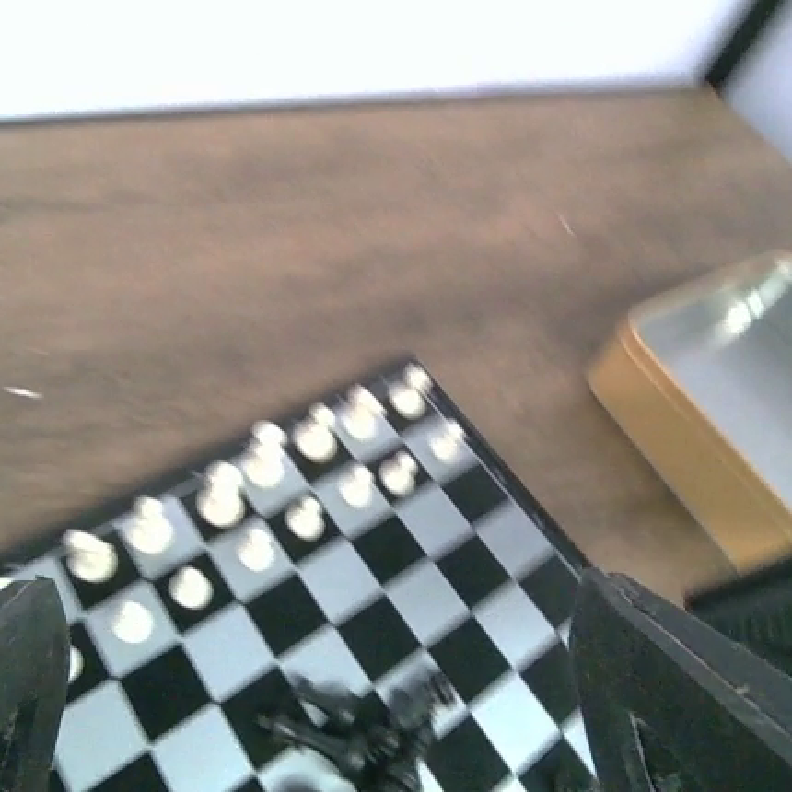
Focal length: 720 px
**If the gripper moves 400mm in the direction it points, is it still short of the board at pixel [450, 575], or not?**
No

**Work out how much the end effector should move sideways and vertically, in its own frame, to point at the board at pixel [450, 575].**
Right: 67mm, down: 183mm

